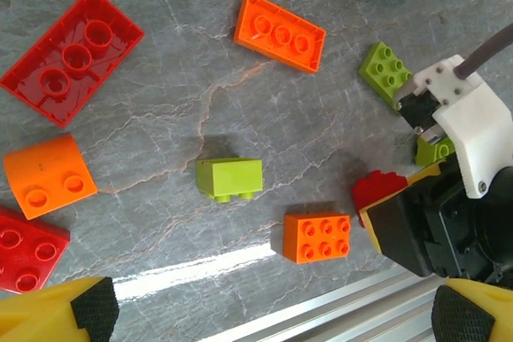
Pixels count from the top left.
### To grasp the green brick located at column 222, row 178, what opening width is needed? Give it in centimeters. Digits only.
2.1

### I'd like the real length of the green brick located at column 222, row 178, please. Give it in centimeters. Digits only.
4.0

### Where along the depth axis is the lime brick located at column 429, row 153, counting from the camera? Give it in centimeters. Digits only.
31.3

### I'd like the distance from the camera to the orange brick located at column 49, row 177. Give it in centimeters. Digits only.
16.0

